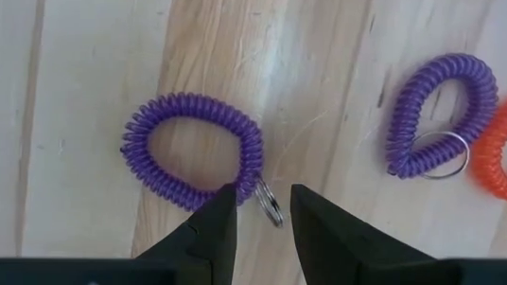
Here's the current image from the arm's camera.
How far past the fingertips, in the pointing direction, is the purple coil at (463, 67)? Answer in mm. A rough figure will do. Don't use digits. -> thirty-five millimetres
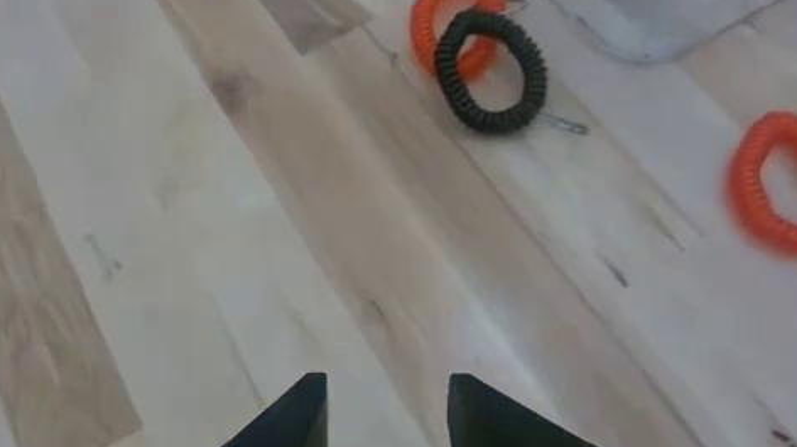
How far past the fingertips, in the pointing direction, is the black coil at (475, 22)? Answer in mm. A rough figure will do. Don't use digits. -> one hundred fifty-five millimetres
